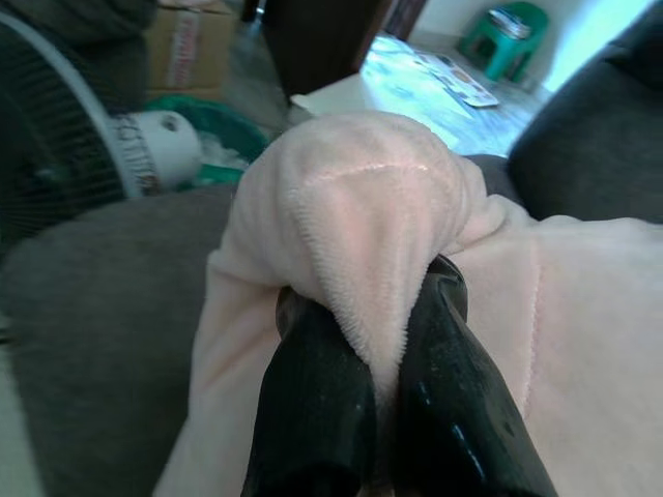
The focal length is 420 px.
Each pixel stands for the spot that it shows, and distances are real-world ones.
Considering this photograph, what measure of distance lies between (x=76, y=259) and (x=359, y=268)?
268 mm

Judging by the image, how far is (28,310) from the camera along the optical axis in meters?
0.253

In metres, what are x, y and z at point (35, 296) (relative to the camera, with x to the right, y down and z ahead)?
(-0.183, 0.032, 0.255)

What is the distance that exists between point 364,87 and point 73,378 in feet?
3.221

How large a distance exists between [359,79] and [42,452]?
3.411ft

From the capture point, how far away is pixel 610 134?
498mm

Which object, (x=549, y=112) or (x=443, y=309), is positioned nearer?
(x=443, y=309)

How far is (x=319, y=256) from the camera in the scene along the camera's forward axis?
0.203 feet

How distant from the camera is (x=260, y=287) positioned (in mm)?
112

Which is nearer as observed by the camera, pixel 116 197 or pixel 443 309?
pixel 443 309

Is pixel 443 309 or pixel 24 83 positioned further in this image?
pixel 24 83

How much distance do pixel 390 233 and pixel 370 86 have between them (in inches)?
43.31

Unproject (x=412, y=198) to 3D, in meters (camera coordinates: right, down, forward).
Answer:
(0.013, -0.008, 0.070)

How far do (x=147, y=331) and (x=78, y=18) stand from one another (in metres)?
0.478

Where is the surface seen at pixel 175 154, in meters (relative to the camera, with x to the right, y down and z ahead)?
(-0.216, -0.121, 0.565)

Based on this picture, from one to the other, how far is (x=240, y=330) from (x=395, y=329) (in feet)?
0.228

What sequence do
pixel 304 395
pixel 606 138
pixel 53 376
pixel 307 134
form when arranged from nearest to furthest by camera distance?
pixel 304 395 → pixel 307 134 → pixel 53 376 → pixel 606 138

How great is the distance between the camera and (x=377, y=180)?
2.70 inches

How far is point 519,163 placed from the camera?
57.6 cm

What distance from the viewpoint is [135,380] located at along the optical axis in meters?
0.242

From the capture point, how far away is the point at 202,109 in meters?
0.908

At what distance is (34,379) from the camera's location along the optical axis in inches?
9.63

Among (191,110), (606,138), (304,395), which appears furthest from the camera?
(191,110)
